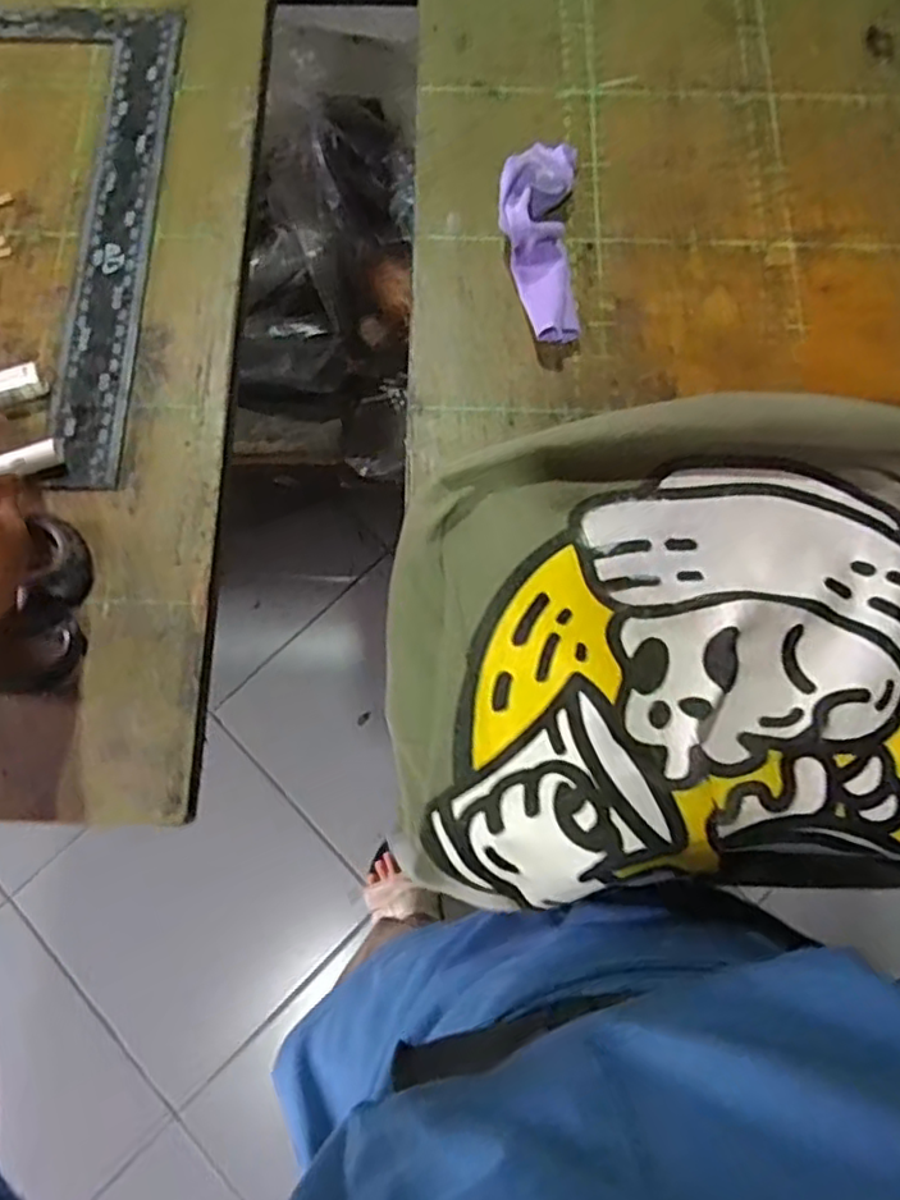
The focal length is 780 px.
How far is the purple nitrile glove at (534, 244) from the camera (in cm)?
39.9
